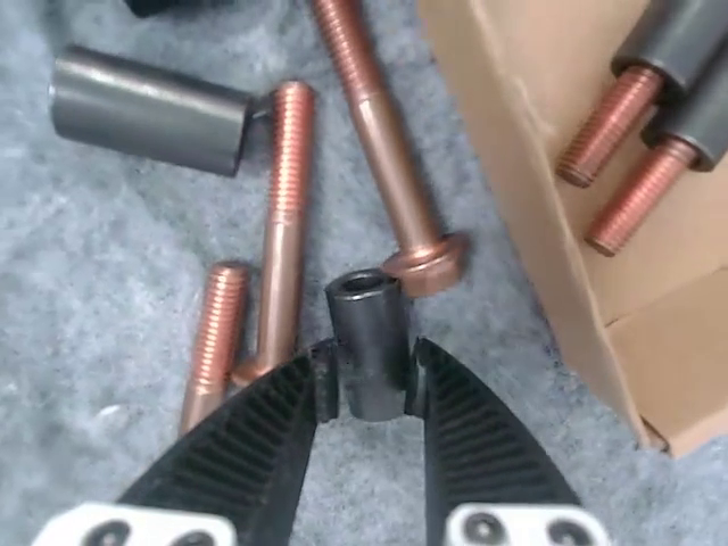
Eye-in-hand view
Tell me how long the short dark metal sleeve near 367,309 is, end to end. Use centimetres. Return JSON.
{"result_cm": 3.6}
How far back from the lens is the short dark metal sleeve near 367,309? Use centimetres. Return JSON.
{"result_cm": 11.4}
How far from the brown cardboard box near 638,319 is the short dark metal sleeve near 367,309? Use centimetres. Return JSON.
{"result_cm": 8.3}
